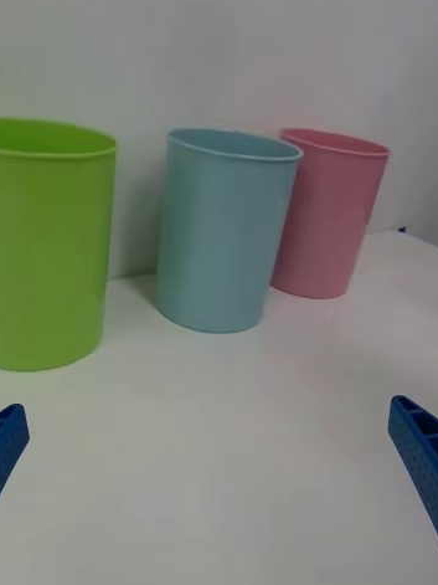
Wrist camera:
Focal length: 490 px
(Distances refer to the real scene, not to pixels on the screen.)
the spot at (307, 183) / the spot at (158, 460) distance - 0.401 meters
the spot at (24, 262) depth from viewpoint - 0.426 meters
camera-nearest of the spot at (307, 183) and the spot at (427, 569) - the spot at (427, 569)
